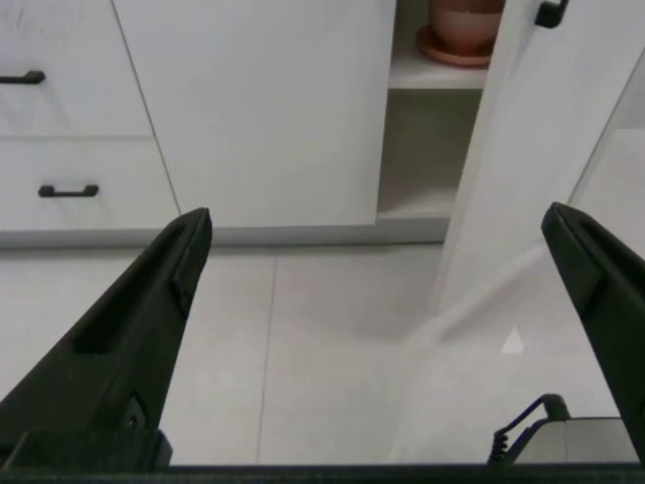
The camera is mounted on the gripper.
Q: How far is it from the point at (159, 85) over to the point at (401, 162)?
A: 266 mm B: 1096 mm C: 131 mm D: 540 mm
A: D
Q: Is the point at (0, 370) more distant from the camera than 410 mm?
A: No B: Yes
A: B
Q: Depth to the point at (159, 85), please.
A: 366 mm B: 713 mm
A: B
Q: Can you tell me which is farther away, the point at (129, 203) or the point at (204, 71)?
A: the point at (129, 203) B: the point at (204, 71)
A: A
